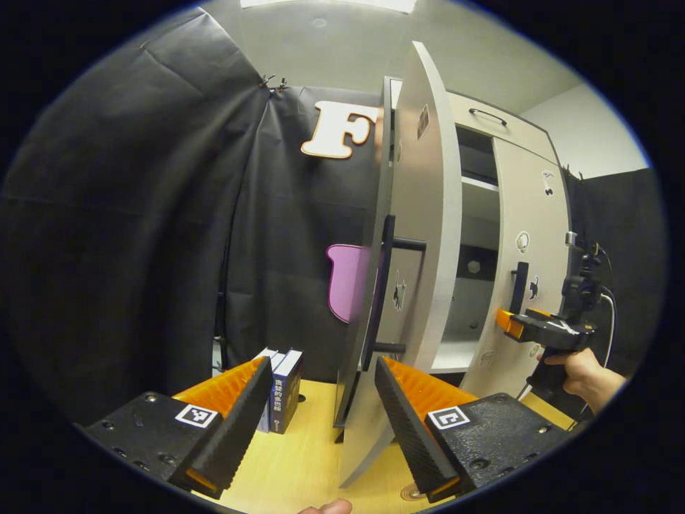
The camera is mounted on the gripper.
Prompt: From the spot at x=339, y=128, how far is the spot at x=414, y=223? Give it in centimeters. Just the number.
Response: 67.5

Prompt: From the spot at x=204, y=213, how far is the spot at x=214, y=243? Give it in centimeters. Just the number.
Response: 10.1

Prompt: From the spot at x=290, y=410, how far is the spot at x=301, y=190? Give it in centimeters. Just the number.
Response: 73.5

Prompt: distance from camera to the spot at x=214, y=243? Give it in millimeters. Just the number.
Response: 566

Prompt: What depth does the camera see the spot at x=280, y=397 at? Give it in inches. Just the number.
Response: 15.7

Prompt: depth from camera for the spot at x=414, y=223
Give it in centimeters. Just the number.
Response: 20.9

